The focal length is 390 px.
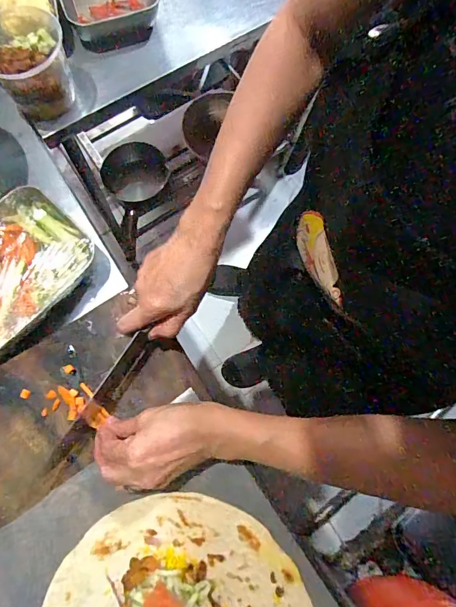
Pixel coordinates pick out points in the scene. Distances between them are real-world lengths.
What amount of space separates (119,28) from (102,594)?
0.731m

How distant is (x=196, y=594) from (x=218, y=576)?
0.099 feet

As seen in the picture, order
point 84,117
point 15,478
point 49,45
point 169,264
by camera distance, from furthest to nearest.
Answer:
point 84,117
point 49,45
point 15,478
point 169,264

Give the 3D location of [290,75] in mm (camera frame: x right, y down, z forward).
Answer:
(54, -206, 333)

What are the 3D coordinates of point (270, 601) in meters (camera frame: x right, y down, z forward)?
(0.035, 0.277, 0.404)

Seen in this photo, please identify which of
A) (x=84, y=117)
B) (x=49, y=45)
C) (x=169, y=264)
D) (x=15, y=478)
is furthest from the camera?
(x=84, y=117)

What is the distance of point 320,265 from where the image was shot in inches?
13.88

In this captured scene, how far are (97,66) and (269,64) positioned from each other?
0.370 meters

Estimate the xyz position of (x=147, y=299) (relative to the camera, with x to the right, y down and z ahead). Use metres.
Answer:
(-0.081, -0.006, 0.372)

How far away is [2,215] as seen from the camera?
0.456m

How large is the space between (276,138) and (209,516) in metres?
0.376

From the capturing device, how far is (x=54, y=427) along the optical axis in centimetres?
42.3

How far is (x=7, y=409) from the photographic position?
42.4 cm

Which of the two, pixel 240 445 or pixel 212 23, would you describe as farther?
pixel 212 23

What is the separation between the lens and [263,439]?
36.5cm

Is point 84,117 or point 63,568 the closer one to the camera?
point 63,568

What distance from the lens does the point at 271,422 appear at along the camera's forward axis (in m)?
0.372

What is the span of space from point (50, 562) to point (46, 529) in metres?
0.031

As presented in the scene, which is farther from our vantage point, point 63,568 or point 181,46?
point 181,46

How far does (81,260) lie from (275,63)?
0.296m

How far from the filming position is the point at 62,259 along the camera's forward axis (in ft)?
1.486

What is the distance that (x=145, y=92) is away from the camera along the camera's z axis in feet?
1.952

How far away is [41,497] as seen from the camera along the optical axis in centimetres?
40.9
